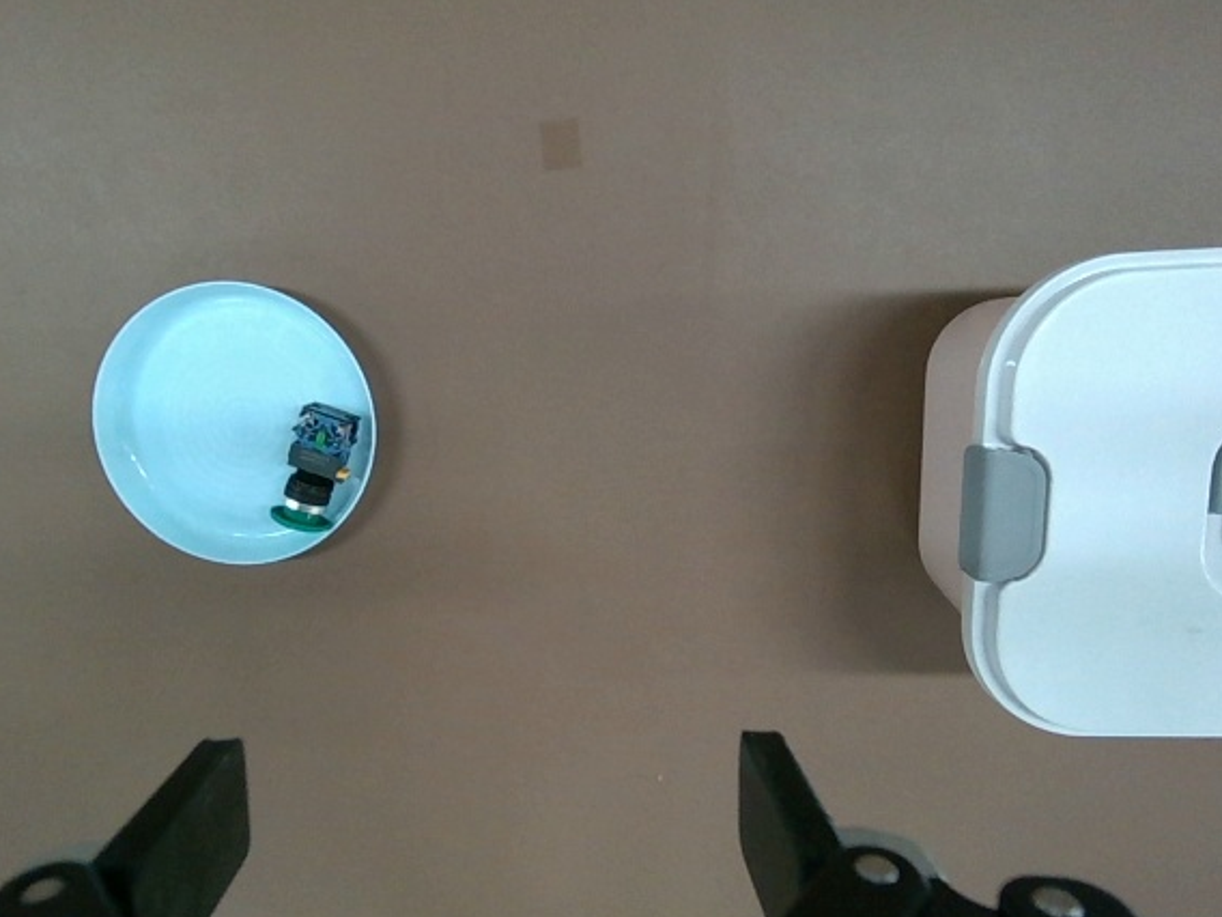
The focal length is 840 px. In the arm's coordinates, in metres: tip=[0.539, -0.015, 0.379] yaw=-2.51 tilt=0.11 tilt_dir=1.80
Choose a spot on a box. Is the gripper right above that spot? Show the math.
Box: pixel (1126, 515)
Where the gripper would land: (560, 419)
Gap right in the picture ~ 0.271 m
Gap up in the picture ~ -0.024 m
Picture right, in the arm's axes = (cos(yaw), sin(yaw)) = (cos(-2.51), sin(-2.51)) = (-0.807, -0.590)
Picture up, in the arm's axes = (-sin(yaw), cos(yaw)) = (0.590, -0.807)
Move = gap right * picture right + gap up * picture up = 0.271 * (-0.807, -0.590) + (-0.024) * (0.590, -0.807) = (-0.233, -0.141) m
Target = tip + move = (0.539, -0.015) + (-0.233, -0.141) = (0.306, -0.156) m
Length of the move = sqrt((-0.233)**2 + (-0.141)**2) = 0.272 m
Lined up (within 0.02 m)? 0.272 >= 0.02, so no
